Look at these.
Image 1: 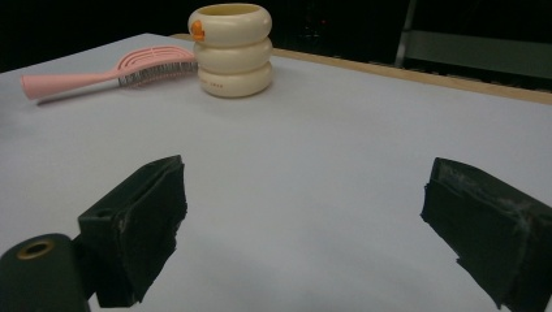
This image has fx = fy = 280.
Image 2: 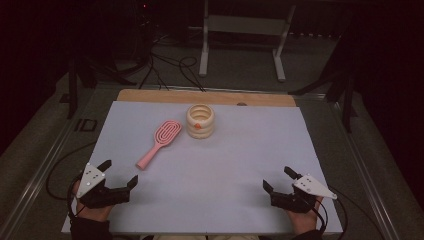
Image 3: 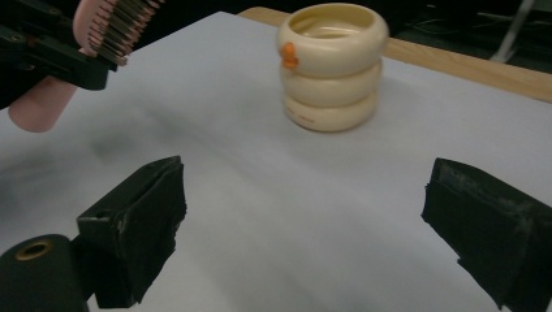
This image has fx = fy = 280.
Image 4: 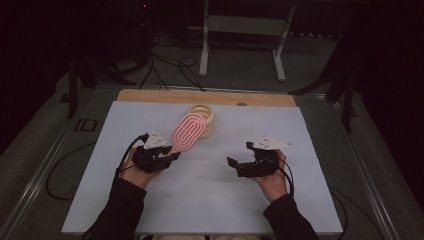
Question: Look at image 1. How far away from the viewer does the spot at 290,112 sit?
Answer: The camera is 33.8 centimeters from the spot at 290,112.

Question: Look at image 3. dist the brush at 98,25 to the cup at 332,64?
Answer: Looks like 16.7 centimeters.

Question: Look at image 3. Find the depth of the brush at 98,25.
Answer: The depth is 16.1 centimeters.

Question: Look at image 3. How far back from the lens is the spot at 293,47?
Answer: Roughly 24.2 centimeters from the viewpoint.

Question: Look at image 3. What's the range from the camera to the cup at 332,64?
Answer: It's about 23.5 centimeters away.

